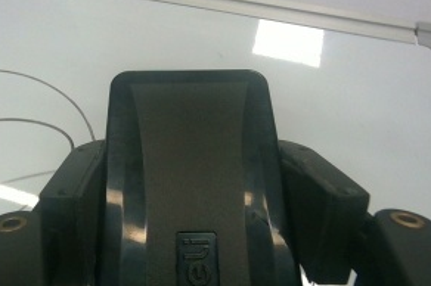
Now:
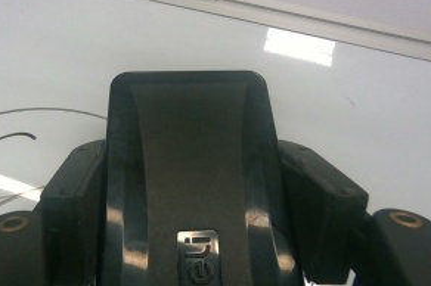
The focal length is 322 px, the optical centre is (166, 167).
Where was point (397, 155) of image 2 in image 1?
hidden
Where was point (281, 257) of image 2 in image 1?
moved
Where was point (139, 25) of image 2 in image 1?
[60, 6]
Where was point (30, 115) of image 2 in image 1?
out of view
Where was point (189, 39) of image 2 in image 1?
[99, 15]
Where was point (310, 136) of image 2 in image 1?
hidden
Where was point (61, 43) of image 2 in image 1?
out of view
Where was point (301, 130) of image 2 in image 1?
hidden
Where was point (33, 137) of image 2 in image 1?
out of view
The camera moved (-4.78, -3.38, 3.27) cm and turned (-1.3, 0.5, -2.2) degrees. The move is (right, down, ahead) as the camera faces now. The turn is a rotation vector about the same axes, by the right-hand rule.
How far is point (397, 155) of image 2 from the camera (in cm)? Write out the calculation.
Match in image 1: hidden, so can't triangulate
Estimated depth: about 12.5 cm
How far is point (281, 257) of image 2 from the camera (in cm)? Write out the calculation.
Match in image 1: it moved, so can't triangulate
Estimated depth: about 7.4 cm
